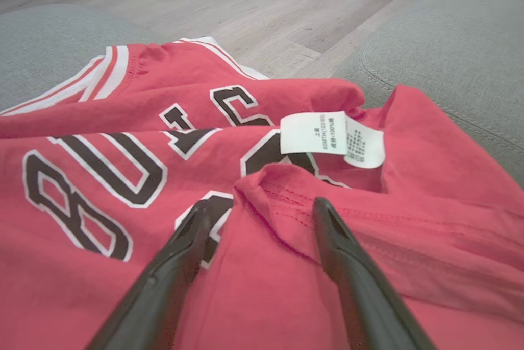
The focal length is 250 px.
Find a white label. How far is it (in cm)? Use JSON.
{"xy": [313, 131], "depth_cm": 13.4}
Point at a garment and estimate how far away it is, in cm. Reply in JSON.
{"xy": [70, 182], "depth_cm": 10.9}
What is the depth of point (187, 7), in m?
1.14
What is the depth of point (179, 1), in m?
1.18
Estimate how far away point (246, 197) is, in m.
0.11
